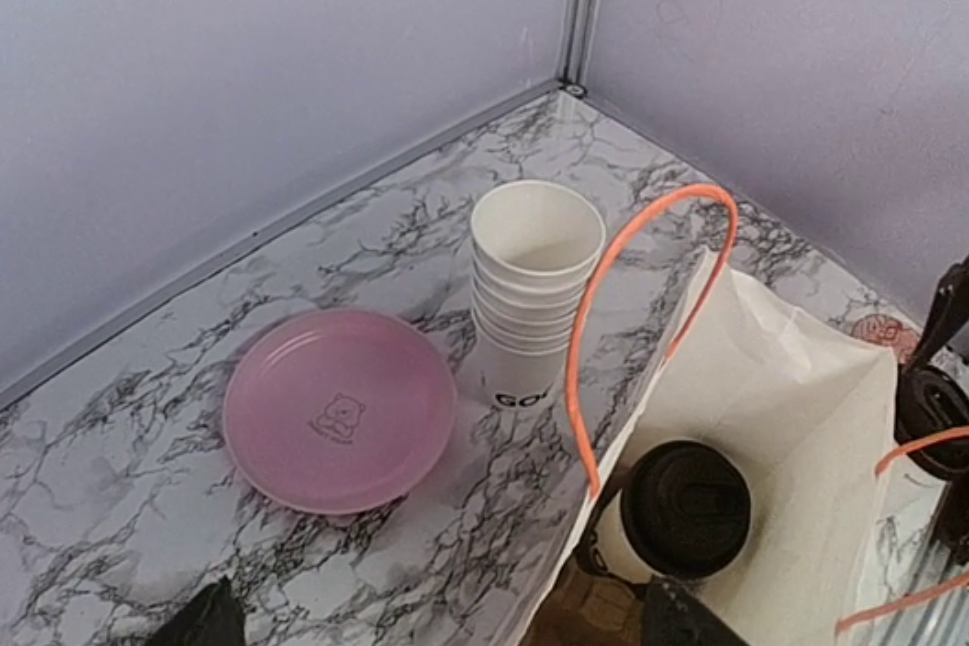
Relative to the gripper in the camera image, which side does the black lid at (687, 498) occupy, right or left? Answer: right
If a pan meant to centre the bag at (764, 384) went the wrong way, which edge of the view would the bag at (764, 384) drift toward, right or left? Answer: right
